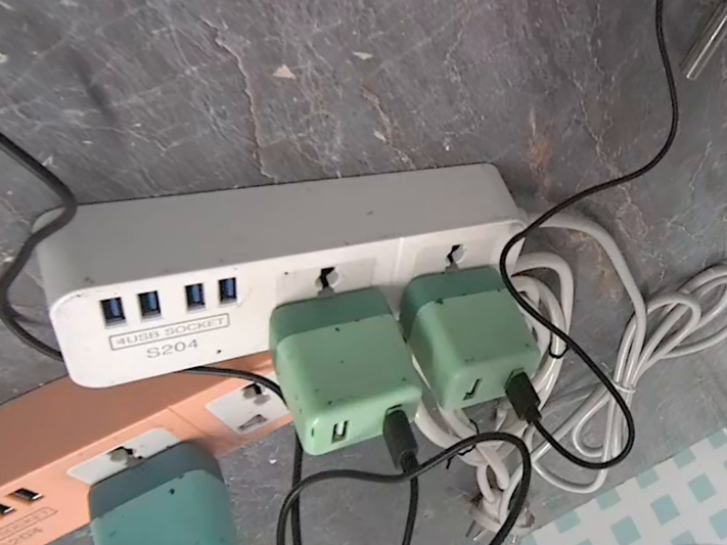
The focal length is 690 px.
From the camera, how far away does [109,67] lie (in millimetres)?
218

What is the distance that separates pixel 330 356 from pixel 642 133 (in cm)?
17.3

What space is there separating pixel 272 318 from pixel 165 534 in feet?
0.291

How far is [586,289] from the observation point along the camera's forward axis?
392mm

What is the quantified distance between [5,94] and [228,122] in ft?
0.172

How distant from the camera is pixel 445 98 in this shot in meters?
0.256

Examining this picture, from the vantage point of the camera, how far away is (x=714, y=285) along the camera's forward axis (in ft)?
1.433

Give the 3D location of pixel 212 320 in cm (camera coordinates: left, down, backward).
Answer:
(4.5, 1.5, -25.8)

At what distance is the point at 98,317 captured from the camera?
0.241 m

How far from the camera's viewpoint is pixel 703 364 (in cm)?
58.0

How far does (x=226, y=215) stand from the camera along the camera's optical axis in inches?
10.02

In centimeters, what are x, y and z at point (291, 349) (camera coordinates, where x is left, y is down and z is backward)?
(2.0, 2.5, -25.3)

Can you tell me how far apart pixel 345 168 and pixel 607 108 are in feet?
0.374

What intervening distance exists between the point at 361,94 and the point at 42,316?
12.8 centimetres

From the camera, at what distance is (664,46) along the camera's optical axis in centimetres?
24.7

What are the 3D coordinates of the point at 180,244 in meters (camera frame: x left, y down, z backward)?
(0.051, -0.008, -0.245)

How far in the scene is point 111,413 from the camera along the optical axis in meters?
0.293
